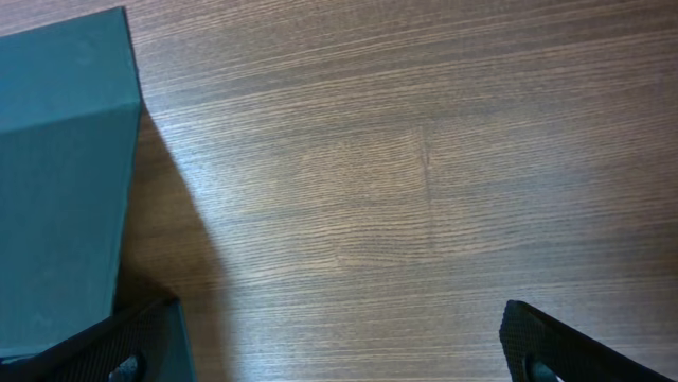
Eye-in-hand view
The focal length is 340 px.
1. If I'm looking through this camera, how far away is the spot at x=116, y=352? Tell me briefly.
Depth: 2.9 inches.
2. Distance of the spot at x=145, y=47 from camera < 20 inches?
yes
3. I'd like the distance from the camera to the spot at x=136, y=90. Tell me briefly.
I'd estimate 11.0 inches.
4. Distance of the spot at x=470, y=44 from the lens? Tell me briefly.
Approximately 9.9 inches.
